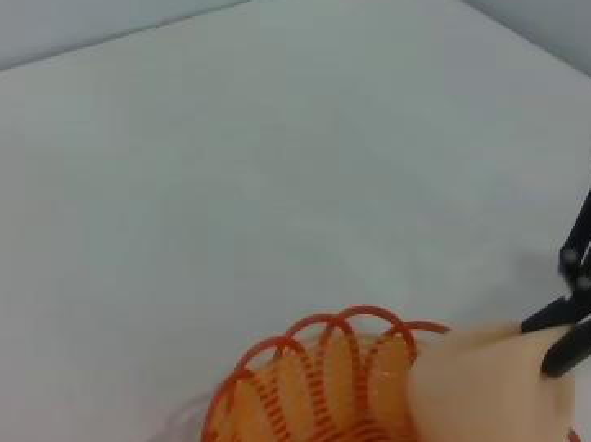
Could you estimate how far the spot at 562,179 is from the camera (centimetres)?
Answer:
72.5 centimetres.
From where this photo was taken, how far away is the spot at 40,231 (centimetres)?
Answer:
45.7 centimetres.
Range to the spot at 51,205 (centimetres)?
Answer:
47.5 centimetres.
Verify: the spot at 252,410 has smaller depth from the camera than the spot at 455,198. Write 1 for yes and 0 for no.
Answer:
1
